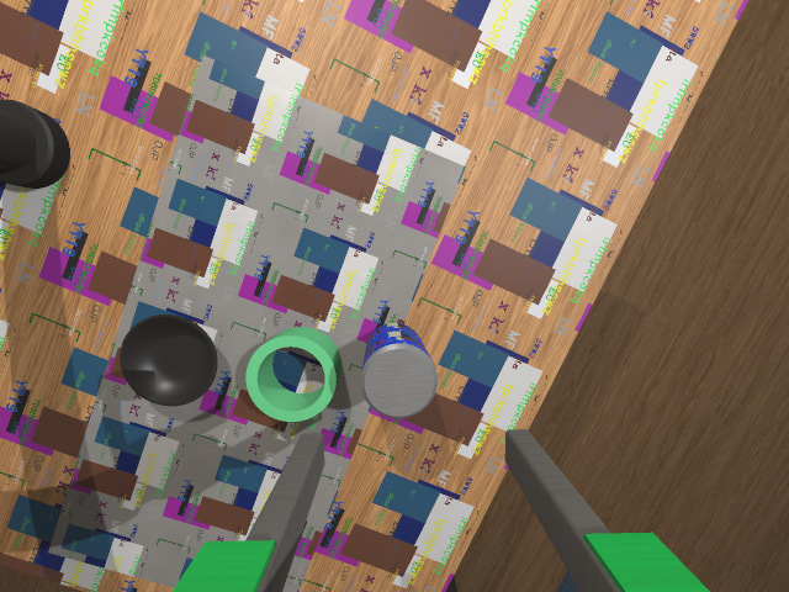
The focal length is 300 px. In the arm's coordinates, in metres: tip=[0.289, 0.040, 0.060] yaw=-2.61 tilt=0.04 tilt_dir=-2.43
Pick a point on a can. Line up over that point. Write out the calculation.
Can: pixel (397, 371)
Spot straight below the gripper: (400, 371)
Error right in the picture ≈ -0.003 m
Error up in the picture ≈ 0.001 m
Picture right, in the arm's axes = (cos(yaw), sin(yaw)) = (cos(-2.61), sin(-2.61)) = (-0.862, -0.507)
Picture up, in the arm's axes = (-sin(yaw), cos(yaw)) = (0.507, -0.862)
Move = error right · picture right + error up · picture up = -0.003 · (-0.862, -0.507) + 0.001 · (0.507, -0.862) = (0.003, 0.001) m
Goal = tip + move = (0.289, 0.040) + (0.003, 0.001) = (0.292, 0.041) m
Length of the move = √(0.003² + 0.001²) = 0.003 m
Lined up before the move (within 0.02 m)? 0.003 < 0.02, so yes
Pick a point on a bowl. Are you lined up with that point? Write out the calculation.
Bowl: pixel (168, 360)
Spot straight below the gripper: (400, 371)
Error right in the picture ≈ -0.284 m
Error up in the picture ≈ -0.016 m, ignoring height (the point only appears above the landing spot because of the viewpoint)
Picture right, in the arm's axes = (cos(yaw), sin(yaw)) = (cos(-2.61), sin(-2.61)) = (-0.862, -0.507)
Picture up, in the arm's axes = (-sin(yaw), cos(yaw)) = (0.507, -0.862)
Move = error right · picture right + error up · picture up = -0.284 · (-0.862, -0.507) + (-0.016) · (0.507, -0.862) = (0.237, 0.158) m
Goal = tip + move = (0.289, 0.040) + (0.237, 0.158) = (0.526, 0.198) m
Length of the move = √(0.237² + 0.158²) = 0.285 m
Lined up (within 0.02 m)? 0.285 ≥ 0.02, so no
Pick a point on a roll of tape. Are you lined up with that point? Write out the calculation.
Roll of tape: pixel (276, 392)
Spot straight below the gripper: (400, 371)
Error right in the picture ≈ -0.147 m
Error up in the picture ≈ -0.055 m
Picture right, in the arm's axes = (cos(yaw), sin(yaw)) = (cos(-2.61), sin(-2.61)) = (-0.862, -0.507)
Picture up, in the arm's axes = (-sin(yaw), cos(yaw)) = (0.507, -0.862)
Move = error right · picture right + error up · picture up = -0.147 · (-0.862, -0.507) + (-0.055) · (0.507, -0.862) = (0.099, 0.122) m
Goal = tip + move = (0.289, 0.040) + (0.099, 0.122) = (0.388, 0.162) m
Length of the move = √(0.099² + 0.122²) = 0.157 m
Lined up (within 0.02 m)? 0.157 ≥ 0.02, so no
